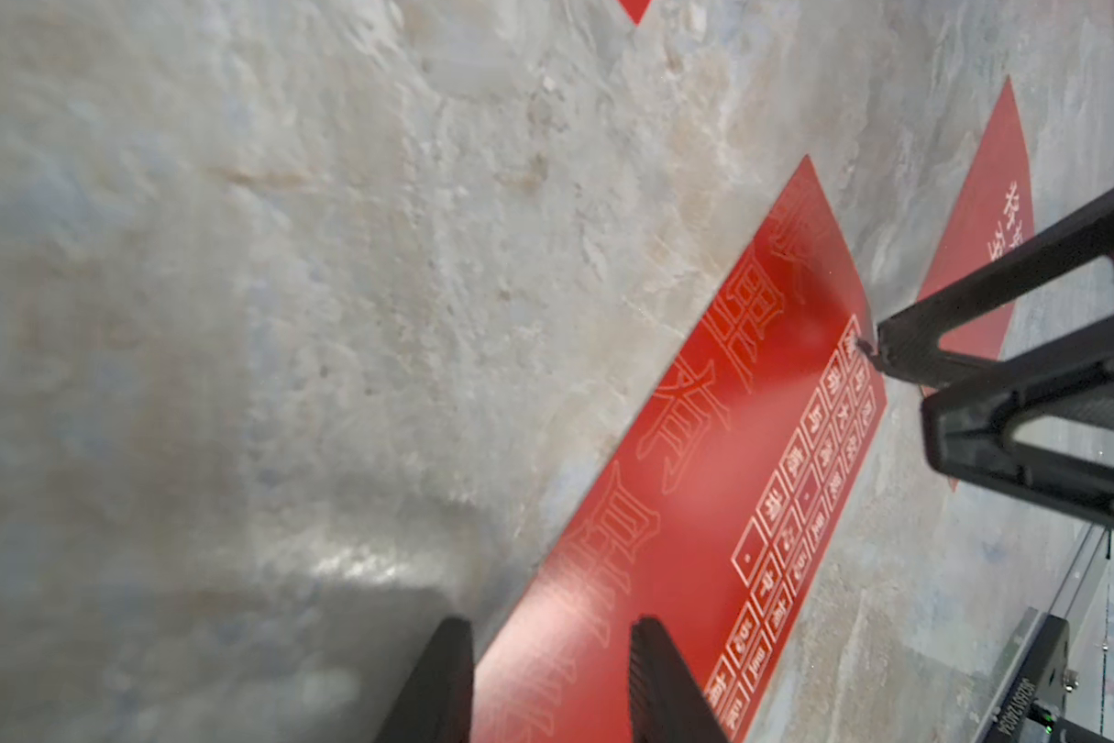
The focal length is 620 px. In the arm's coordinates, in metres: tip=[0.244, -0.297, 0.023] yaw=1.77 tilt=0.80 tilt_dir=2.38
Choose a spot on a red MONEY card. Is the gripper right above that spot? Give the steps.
Red MONEY card: pixel (696, 536)
Going straight down, the gripper lands at: (508, 608)
Gap right in the image ~ 0.051 m
Gap up in the image ~ -0.003 m
Image right, in the arm's axes = (cos(yaw), sin(yaw)) = (cos(1.77), sin(1.77)) = (-0.198, 0.980)
Image up, in the arm's axes = (-sin(yaw), cos(yaw)) = (-0.980, -0.198)
Move = gap right * image right + gap up * image up = 0.051 * (-0.198, 0.980) + (-0.003) * (-0.980, -0.198) = (-0.007, 0.051) m
Target = tip + move = (0.244, -0.297) + (-0.007, 0.051) = (0.237, -0.246) m
Distance to move = sqrt((-0.007)**2 + 0.051**2) = 0.051 m
Lined up (within 0.02 m)? 0.051 >= 0.02, so no
